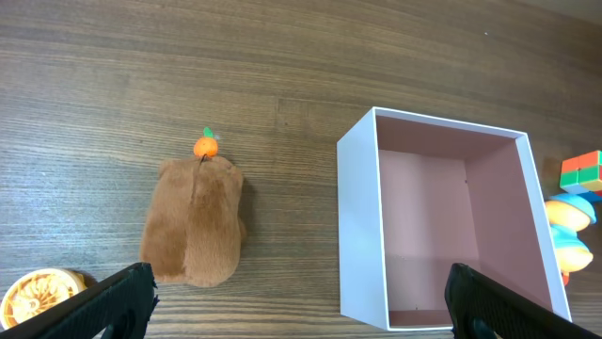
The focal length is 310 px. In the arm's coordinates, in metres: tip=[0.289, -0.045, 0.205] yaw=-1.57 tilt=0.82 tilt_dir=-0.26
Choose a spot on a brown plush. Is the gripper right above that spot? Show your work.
Brown plush: at (193, 236)
Spot straight below the gripper: (241, 274)
Offset right in the picture ≈ -0.042 m
Offset up in the picture ≈ 0.026 m
Picture right, in the arm's axes = (cos(yaw), sin(yaw)) = (cos(-1.57), sin(-1.57)) = (0.001, -1.000)
Picture up, in the arm's axes = (-sin(yaw), cos(yaw)) = (1.000, 0.001)
Move = offset right × picture right + offset up × picture up = -0.042 × (0.001, -1.000) + 0.026 × (1.000, 0.001) = (0.026, 0.042) m
New position = tip + move = (0.289, -0.045) + (0.026, 0.042) = (0.315, -0.003) m
Length of the move = √(0.026² + 0.042²) = 0.049 m
Lined up (within 0.02 m)? 0.049 ≥ 0.02, so no
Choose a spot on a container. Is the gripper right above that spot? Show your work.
Container: at (442, 201)
Spot straight below the gripper: (241, 274)
Offset right in the picture ≈ 0.244 m
Offset up in the picture ≈ 0.088 m
Picture right, in the arm's axes = (cos(yaw), sin(yaw)) = (cos(-1.57), sin(-1.57)) = (0.001, -1.000)
Picture up, in the arm's axes = (-sin(yaw), cos(yaw)) = (1.000, 0.001)
Move = offset right × picture right + offset up × picture up = 0.244 × (0.001, -1.000) + 0.088 × (1.000, 0.001) = (0.088, -0.244) m
New position = tip + move = (0.289, -0.045) + (0.088, -0.244) = (0.377, -0.289) m
Length of the move = √(0.088² + (-0.244)²) = 0.259 m
Lined up (within 0.02 m)? 0.259 ≥ 0.02, so no
